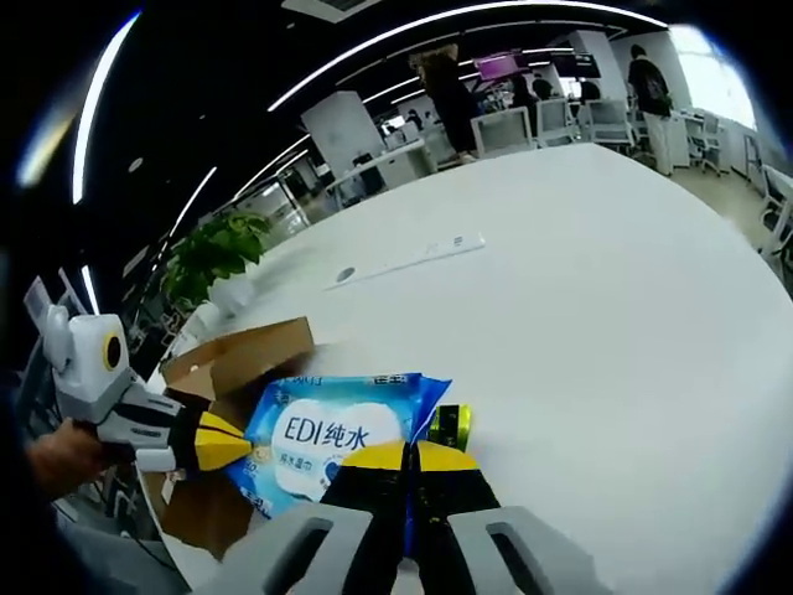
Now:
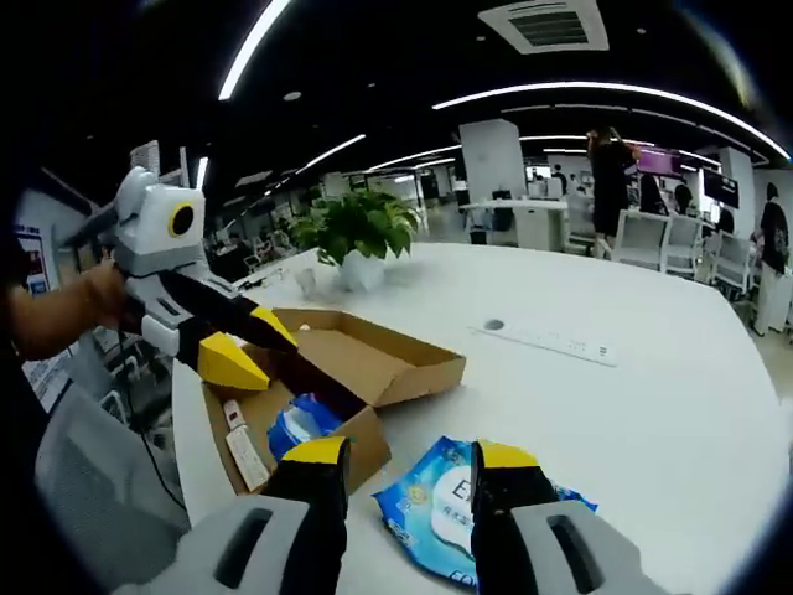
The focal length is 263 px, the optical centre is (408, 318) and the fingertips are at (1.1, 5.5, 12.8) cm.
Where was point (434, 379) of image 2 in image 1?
[272, 351]
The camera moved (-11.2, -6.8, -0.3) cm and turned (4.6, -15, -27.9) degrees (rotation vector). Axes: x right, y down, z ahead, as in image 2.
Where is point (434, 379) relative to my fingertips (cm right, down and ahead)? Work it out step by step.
In image 1: (272, 351)
Lens distortion: too large to triangulate
Depth by eye ≈ 28.5 cm
Right of the camera ≈ 2.9 cm
Down from the camera ≈ 6.8 cm
Offset = (right, down, depth) − fingertips = (2.9, 6.8, 28.5) − (1.1, 5.5, 12.8) = (1.8, 1.3, 15.7) cm
Would closing now pinch that exact spot? no
